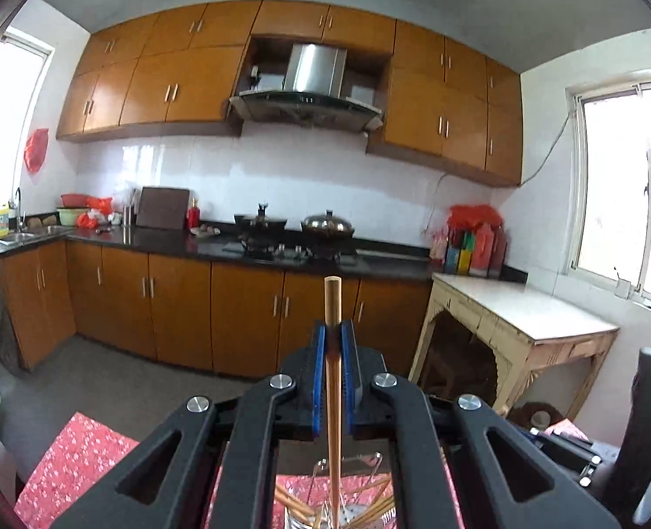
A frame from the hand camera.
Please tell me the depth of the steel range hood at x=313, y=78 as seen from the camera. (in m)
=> approximately 1.32 m
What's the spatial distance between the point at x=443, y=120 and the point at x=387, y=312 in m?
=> approximately 1.22 m
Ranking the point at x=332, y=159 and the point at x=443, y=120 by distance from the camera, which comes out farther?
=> the point at x=332, y=159
